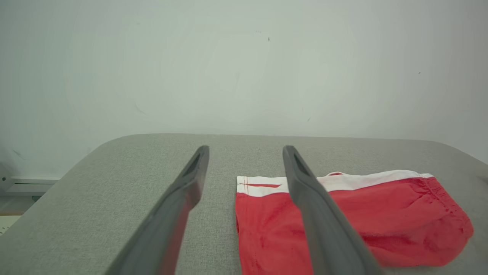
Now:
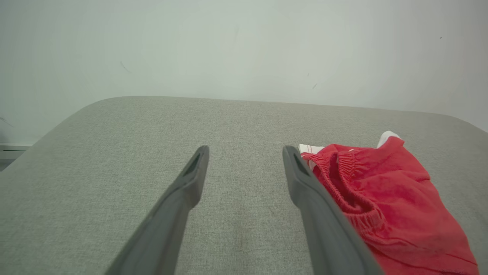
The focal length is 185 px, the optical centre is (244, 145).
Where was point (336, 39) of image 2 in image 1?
[325, 78]
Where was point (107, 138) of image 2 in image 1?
[127, 176]
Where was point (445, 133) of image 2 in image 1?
[430, 160]
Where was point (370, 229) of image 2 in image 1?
hidden
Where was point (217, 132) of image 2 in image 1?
[224, 168]
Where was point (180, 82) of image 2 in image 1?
[187, 119]
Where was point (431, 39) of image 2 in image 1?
[410, 75]
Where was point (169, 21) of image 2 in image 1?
[179, 68]
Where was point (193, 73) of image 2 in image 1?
[199, 111]
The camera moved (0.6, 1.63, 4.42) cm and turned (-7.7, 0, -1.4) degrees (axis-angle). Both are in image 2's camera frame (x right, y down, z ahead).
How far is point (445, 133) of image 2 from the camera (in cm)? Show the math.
In image 1: (430, 160)
Lens distortion: too large to triangulate
Depth: about 38.6 cm
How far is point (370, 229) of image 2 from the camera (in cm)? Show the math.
In image 1: hidden, so can't triangulate
Depth: about 14.7 cm
